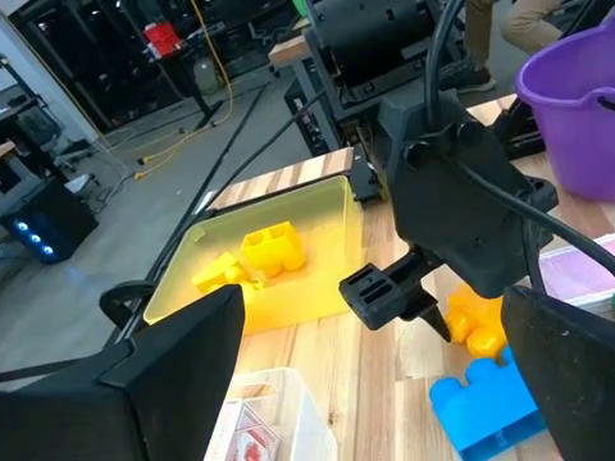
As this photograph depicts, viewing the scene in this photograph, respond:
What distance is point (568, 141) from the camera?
14.37 inches

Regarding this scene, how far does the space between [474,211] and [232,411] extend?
23.9cm

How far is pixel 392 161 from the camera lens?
0.645ft

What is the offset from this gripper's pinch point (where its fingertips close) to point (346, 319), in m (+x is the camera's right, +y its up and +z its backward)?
(0.024, -0.075, -0.333)

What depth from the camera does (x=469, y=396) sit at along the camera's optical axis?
288mm

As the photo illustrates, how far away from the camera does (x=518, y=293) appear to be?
0.096 meters

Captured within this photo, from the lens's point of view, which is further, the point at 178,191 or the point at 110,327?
the point at 178,191

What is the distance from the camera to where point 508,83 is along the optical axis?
220.6 centimetres

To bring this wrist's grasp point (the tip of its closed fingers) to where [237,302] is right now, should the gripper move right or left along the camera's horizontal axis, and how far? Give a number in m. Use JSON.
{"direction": "left", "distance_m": 0.036}

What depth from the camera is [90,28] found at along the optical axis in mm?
4754

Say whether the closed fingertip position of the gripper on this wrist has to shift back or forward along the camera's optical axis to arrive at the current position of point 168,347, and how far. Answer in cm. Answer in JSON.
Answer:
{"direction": "back", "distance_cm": 3.6}

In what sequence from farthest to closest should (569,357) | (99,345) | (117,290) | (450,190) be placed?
1. (99,345)
2. (117,290)
3. (450,190)
4. (569,357)

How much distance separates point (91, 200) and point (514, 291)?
450.2cm

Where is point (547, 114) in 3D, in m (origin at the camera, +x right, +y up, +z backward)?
(0.219, 0.106, -0.361)

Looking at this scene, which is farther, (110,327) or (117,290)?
(110,327)

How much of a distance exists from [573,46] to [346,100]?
1.086ft

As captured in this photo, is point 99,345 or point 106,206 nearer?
point 99,345

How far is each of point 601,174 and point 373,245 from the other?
0.835 feet

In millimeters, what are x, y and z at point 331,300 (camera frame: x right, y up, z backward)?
(26, -74, -440)

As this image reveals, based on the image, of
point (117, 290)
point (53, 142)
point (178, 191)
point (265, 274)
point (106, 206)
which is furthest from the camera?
point (53, 142)

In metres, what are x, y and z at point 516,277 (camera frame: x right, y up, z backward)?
(0.130, -0.029, -0.247)

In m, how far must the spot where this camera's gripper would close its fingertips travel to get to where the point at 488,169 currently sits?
0.122

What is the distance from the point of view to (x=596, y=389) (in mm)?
69

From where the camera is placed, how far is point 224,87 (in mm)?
4805

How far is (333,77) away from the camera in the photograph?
0.246 metres

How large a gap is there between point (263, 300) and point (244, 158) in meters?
2.936

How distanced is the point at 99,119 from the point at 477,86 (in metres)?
4.552
